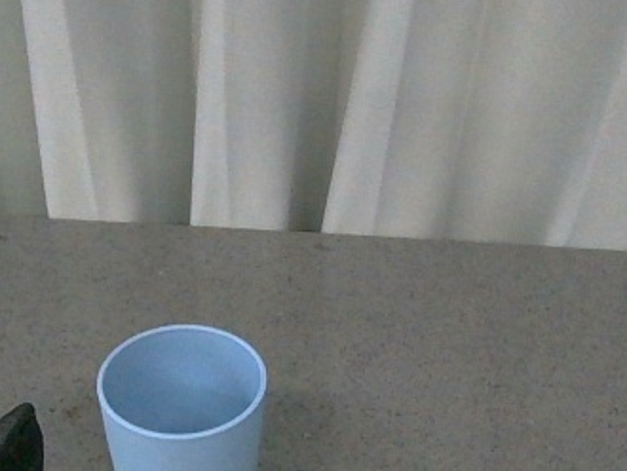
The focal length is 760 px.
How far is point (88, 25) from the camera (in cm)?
57.8
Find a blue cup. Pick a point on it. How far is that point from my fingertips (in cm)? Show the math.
Where the fingertips would meet: at (347, 433), depth ~ 10.2 cm
Blue cup: at (181, 386), depth ~ 40.0 cm
Ahead = object depth - fingertip depth = 40.0 - 10.2 = 29.8 cm
Right of the fingertips ~ -6.1 cm
Down from the fingertips ~ 3.8 cm
Straight-line distance = sqrt(ahead**2 + right**2 + down**2) = sqrt(29.8**2 + (-6.1)**2 + 3.8**2) = 30.7 cm
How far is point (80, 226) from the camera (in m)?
0.68
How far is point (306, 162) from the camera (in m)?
0.68
